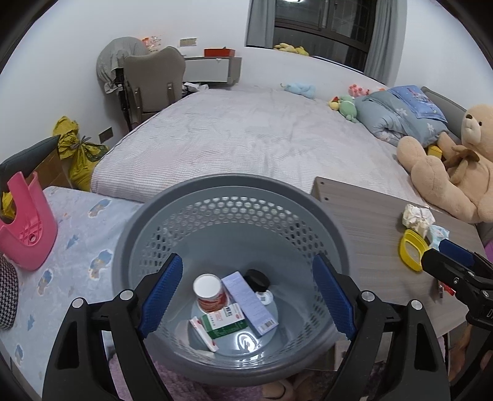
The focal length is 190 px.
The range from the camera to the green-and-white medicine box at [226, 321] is 31.8 cm.
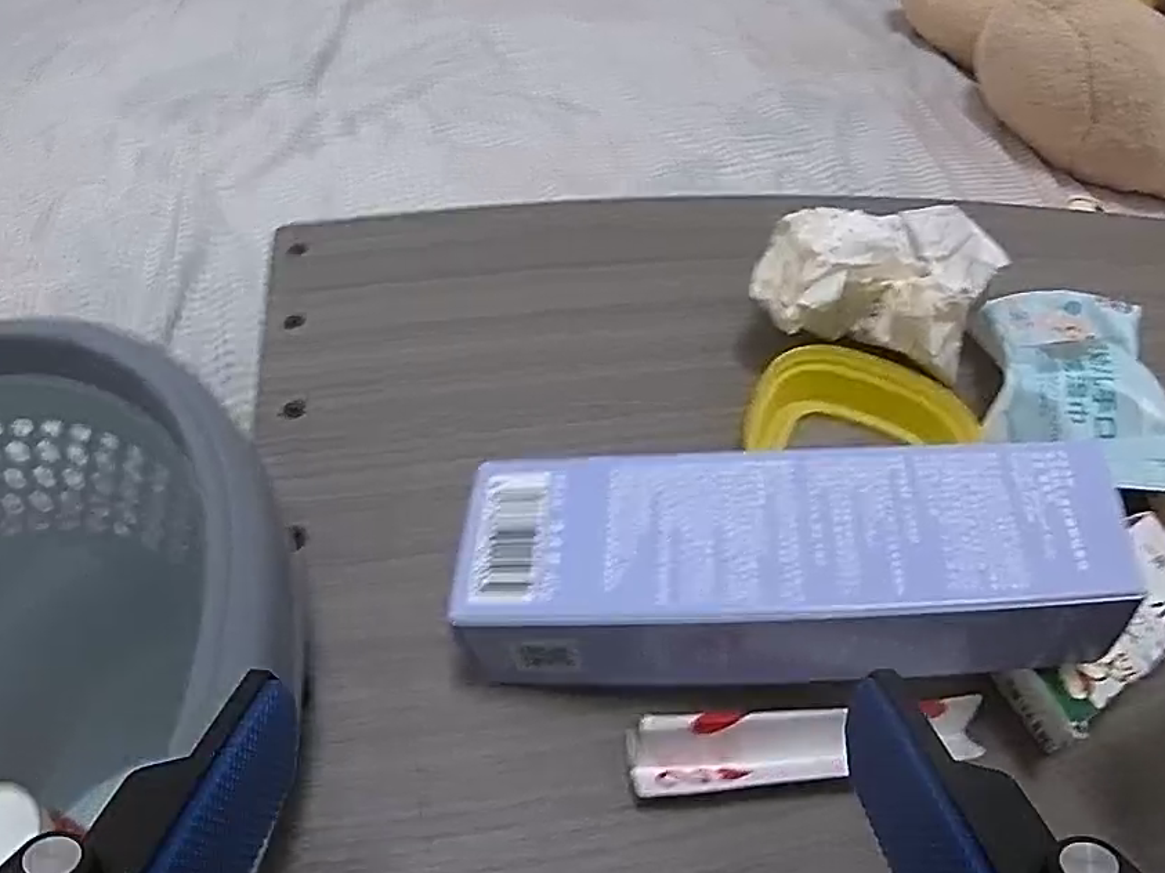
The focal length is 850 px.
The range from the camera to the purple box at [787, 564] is 17.1 cm.
